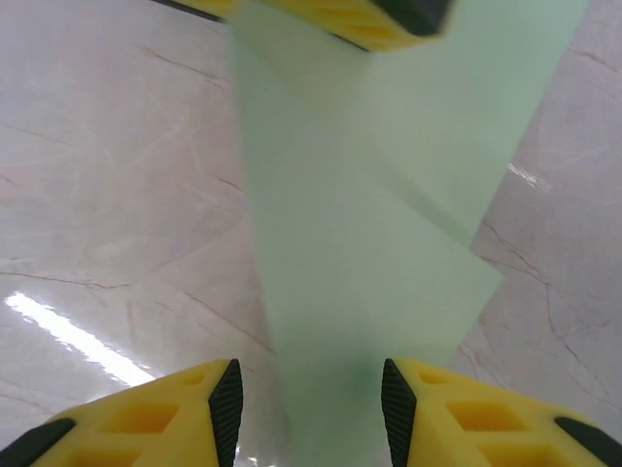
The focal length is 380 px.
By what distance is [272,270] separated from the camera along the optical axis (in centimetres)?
12.7

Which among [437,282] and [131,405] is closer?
[131,405]

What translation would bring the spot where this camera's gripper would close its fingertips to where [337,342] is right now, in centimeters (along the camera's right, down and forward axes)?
(0.9, 0.1, 3.3)

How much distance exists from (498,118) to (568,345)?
0.082 meters

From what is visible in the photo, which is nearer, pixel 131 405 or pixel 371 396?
pixel 131 405

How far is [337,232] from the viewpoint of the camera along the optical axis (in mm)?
129

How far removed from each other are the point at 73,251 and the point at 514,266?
5.82 inches

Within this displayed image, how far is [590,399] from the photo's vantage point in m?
0.127

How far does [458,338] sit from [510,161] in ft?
0.211

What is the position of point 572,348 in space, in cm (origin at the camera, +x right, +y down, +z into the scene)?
(9.0, 3.9, 12.8)

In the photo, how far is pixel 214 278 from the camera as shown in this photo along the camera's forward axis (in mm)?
125

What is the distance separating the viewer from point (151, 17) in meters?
0.133

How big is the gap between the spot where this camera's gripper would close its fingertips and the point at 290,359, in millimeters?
33

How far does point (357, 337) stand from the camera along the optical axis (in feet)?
0.415

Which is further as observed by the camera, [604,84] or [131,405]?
[604,84]

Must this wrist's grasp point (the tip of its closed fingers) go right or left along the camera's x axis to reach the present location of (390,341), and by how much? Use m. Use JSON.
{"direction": "right", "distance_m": 0.026}

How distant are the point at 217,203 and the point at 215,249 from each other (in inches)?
0.60

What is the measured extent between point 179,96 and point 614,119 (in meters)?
0.155

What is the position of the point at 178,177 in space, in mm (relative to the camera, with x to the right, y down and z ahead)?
(-43, -19, 128)

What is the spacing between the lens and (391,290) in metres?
0.128

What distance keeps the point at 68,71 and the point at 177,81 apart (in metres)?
0.037

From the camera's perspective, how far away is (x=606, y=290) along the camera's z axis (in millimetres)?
130

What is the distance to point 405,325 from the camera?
0.127 metres

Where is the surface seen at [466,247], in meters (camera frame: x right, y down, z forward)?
(0.055, 0.004, 0.130)

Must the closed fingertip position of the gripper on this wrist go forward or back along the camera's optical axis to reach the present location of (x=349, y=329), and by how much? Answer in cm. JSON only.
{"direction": "forward", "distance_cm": 3.4}
